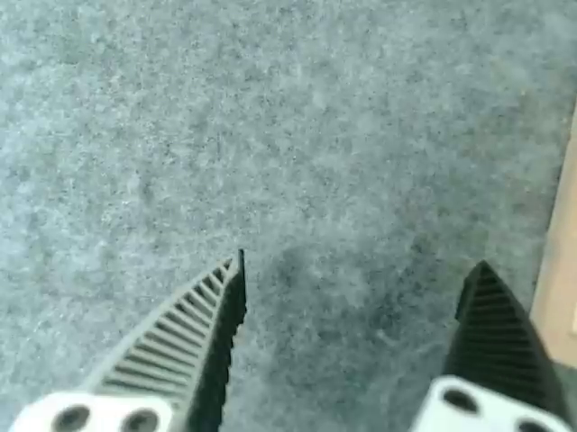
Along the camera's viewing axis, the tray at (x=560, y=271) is 16 centimetres out.
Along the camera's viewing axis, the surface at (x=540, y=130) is 17 centimetres out.
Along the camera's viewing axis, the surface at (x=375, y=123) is 17 centimetres out.
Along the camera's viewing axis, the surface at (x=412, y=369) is 17 centimetres out.
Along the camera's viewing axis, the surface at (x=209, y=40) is 17 centimetres out.
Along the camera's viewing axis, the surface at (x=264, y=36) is 17 centimetres out.
